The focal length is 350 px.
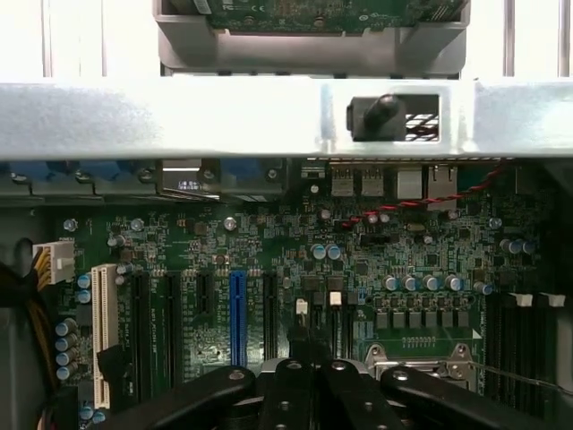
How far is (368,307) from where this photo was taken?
226 mm

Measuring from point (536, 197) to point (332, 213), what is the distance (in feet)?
0.44

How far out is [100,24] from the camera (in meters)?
0.23

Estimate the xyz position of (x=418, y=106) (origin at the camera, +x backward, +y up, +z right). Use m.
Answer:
(-0.075, 0.024, 0.028)

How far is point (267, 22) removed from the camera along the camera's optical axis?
0.21 metres

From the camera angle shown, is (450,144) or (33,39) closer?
(450,144)

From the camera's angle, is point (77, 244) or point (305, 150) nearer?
point (305, 150)

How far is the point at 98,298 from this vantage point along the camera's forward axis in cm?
20.7

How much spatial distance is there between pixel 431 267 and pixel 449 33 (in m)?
0.14

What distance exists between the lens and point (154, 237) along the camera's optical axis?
0.728ft

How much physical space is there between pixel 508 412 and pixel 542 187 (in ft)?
0.66

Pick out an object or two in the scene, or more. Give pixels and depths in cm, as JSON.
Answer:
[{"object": "socket", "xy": [422, 358], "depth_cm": 22.6}]

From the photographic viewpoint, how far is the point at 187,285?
223mm

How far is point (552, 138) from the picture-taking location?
0.07m

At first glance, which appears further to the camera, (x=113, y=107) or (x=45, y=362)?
(x=45, y=362)

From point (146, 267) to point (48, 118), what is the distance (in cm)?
16.4

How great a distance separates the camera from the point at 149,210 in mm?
222

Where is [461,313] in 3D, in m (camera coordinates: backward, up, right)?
(-0.221, -0.060, 0.111)
